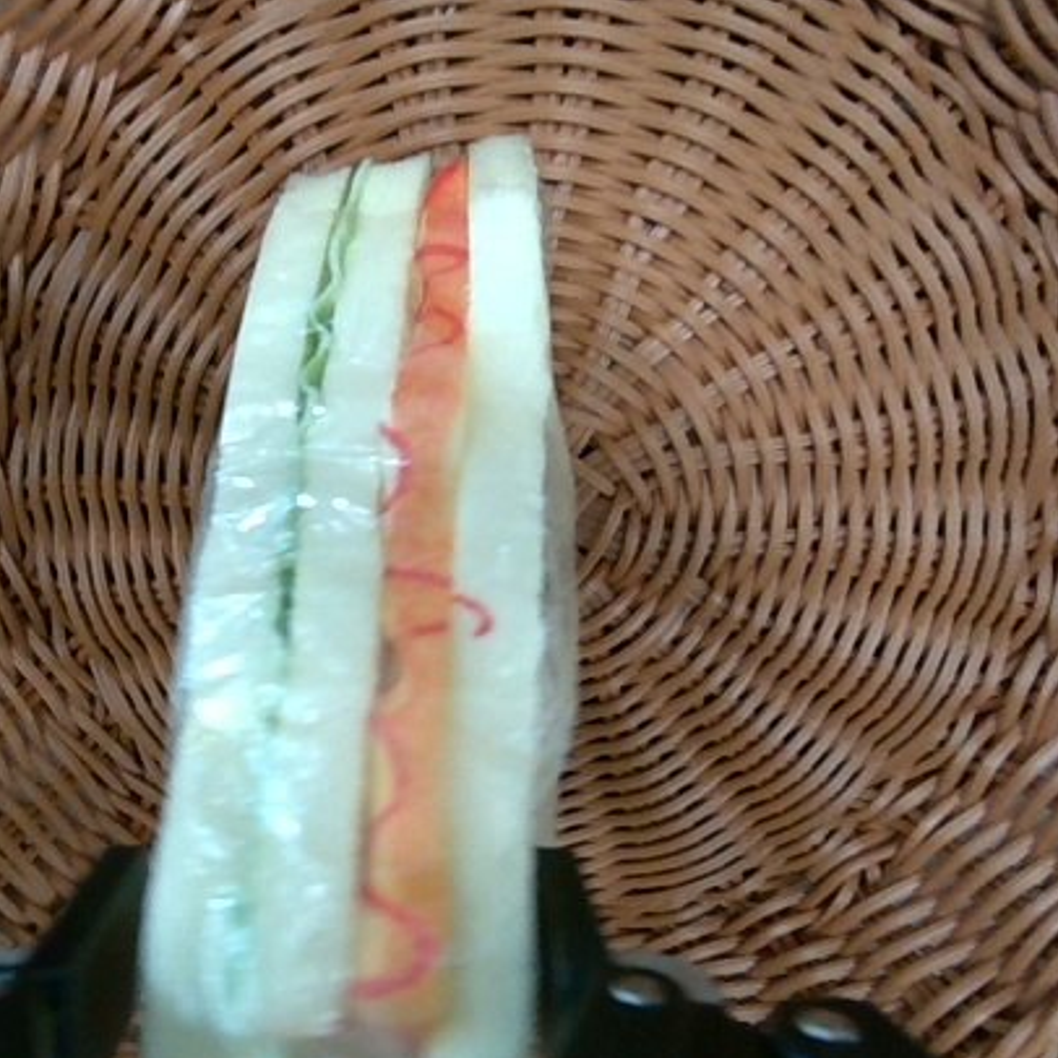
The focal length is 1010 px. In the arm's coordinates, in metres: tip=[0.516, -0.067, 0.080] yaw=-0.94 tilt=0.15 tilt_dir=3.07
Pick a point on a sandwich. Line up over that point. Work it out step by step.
Sandwich: at (334, 1022)
Spot straight below the gripper: (343, 889)
Gap right in the image ~ 0.007 m
Gap up in the image ~ 0.012 m, after correcting for the viewing angle (in raw pixels, the point is below the landing spot)
Image right, in the arm's axes = (cos(yaw), sin(yaw)) = (cos(-0.94), sin(-0.94)) = (0.590, -0.808)
Image up, in the arm's axes = (-sin(yaw), cos(yaw)) = (0.808, 0.590)
Move = gap right * image right + gap up * image up = 0.007 * (0.590, -0.808) + 0.012 * (0.808, 0.590) = (0.014, 0.001) m
Target = tip + move = (0.516, -0.067) + (0.014, 0.001) = (0.530, -0.066) m
Length of the move = sqrt(0.014**2 + 0.001**2) = 0.014 m
Lined up before the move (within 0.02 m)? 0.014 < 0.02, so yes
